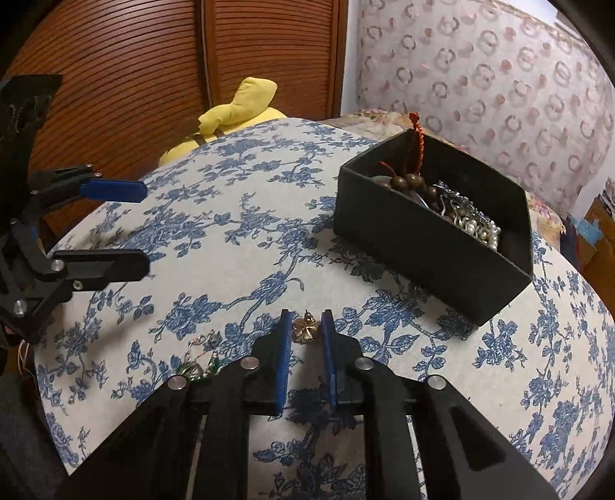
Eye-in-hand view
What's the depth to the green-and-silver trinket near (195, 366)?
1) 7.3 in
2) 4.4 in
2) 4.4 in
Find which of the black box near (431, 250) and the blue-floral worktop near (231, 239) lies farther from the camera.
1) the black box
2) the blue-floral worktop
2) the blue-floral worktop
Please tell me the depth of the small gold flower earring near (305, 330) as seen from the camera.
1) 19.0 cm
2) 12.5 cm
2) 12.5 cm
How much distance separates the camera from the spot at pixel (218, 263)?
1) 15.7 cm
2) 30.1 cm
1) 15.7 cm
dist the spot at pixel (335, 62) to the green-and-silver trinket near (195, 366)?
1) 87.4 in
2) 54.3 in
2) 54.3 in
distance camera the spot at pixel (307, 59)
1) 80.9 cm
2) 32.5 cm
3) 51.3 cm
1) 80.9 cm
